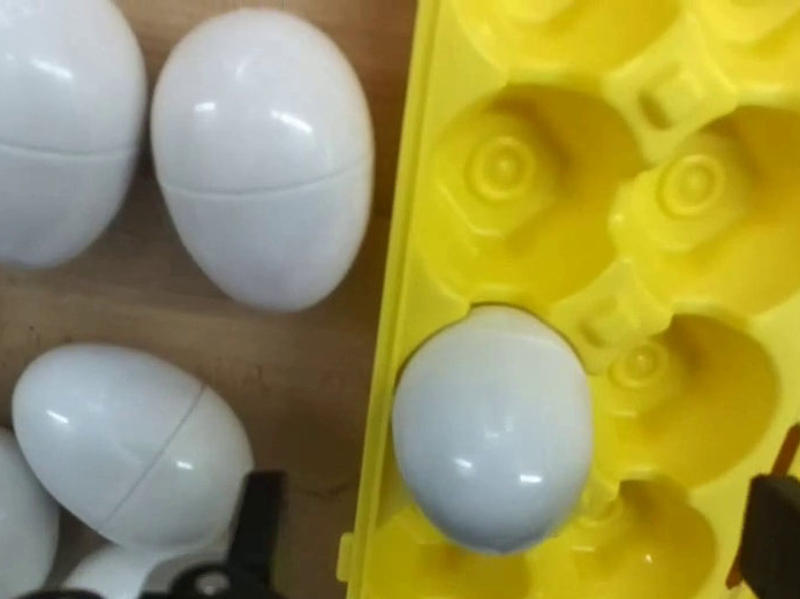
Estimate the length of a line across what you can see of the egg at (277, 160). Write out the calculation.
True span ≈ 4.3 cm
Endpoints: (155, 160), (372, 160)
Apparent span = 372 - 155 = 217 px
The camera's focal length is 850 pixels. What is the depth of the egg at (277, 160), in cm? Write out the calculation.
Depth = focal length * true span / apparent span = 850 * 4.3 / 217 = 16.8 cm
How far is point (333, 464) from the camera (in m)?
0.243
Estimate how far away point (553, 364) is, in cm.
17.9
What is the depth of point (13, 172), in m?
0.159
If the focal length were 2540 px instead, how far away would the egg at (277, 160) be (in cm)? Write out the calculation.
Depth = focal length * true span / apparent span = 2540 * 4.3 / 217 = 50.3 cm
